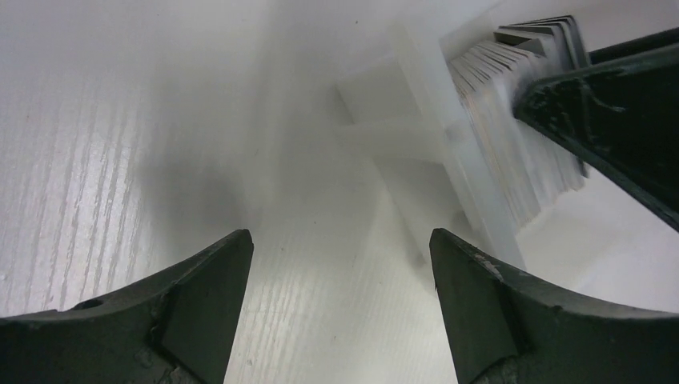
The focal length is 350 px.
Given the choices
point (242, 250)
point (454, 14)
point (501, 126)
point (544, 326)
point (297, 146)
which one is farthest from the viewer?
point (297, 146)

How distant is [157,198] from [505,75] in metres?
0.136

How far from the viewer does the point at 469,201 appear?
0.100m

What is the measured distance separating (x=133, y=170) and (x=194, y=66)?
0.047 meters

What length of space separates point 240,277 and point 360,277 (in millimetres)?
69

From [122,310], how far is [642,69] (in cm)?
12.6

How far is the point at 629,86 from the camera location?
0.270ft

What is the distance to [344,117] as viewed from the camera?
0.534ft

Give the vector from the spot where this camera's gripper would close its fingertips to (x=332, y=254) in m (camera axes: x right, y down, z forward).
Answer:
(-0.004, 0.012, 0.022)

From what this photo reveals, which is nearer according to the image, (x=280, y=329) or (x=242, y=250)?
(x=242, y=250)

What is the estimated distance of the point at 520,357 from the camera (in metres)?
0.074

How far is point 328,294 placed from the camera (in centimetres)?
17.3

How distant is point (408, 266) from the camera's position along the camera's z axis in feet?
0.623

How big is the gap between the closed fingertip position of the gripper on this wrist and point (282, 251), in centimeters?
3.1

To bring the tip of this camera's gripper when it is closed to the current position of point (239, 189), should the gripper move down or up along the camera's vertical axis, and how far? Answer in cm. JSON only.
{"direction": "up", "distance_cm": 2.0}

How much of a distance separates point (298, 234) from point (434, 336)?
0.109 metres

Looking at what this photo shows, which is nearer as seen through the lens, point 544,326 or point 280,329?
point 544,326

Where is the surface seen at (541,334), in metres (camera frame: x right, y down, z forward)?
(0.038, 0.027, 0.066)

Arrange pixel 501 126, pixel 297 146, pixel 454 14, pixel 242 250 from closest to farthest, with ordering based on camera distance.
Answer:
pixel 454 14 < pixel 501 126 < pixel 242 250 < pixel 297 146

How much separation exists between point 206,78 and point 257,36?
1.08 inches

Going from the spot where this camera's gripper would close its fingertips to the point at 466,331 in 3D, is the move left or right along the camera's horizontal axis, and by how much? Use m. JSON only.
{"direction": "right", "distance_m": 0.039}

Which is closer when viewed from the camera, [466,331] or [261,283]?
[466,331]

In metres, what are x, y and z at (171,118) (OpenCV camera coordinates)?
(-0.068, -0.029, 0.135)

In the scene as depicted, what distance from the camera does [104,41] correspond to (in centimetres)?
12.3

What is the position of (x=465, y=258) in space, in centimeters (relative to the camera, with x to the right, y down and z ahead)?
(3.7, 2.0, 10.7)

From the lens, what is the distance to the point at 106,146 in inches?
5.05

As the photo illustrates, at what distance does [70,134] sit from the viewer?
4.86 inches
